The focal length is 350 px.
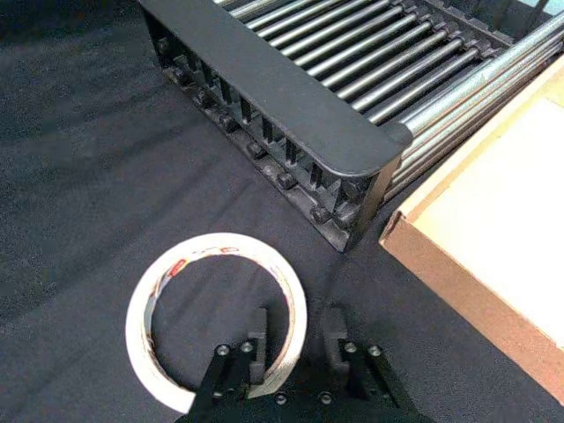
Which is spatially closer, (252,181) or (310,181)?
(310,181)

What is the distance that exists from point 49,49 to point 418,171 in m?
0.33

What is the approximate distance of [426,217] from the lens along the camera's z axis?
21.4 cm

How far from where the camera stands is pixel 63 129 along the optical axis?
0.26m

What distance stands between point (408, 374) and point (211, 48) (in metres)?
0.18

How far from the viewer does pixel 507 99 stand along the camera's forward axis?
22.7 cm

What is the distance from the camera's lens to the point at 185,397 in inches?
6.14

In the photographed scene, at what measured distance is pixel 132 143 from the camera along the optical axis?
0.25 metres

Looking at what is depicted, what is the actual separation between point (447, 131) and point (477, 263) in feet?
0.26

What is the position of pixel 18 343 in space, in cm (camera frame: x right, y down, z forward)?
(-13.7, 6.5, 17.8)

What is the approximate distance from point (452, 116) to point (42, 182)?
254mm

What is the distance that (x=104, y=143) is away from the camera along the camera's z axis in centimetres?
24.8

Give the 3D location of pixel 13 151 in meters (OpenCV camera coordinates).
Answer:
(-0.192, -0.047, 0.244)

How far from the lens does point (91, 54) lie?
0.30 metres

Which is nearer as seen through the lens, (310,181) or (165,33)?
(310,181)

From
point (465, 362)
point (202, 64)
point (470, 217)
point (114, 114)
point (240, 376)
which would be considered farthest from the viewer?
point (114, 114)

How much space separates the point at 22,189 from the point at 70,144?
0.04 meters

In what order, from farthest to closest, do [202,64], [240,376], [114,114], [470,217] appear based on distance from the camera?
[114,114]
[202,64]
[470,217]
[240,376]

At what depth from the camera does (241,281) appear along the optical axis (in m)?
0.20

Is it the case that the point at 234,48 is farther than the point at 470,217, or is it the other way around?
the point at 470,217

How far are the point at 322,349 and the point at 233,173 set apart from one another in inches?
4.90

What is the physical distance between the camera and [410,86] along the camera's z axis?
257 mm

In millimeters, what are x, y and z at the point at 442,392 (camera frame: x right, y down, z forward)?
(77, 85, 167)
